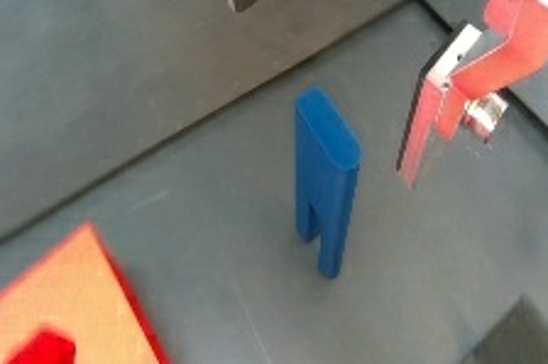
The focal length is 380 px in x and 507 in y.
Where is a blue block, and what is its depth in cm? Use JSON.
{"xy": [326, 150], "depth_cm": 17.3}
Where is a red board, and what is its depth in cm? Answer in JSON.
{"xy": [74, 311], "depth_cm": 18.7}
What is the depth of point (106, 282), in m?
0.194
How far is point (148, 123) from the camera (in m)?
0.279
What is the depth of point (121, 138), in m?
0.273
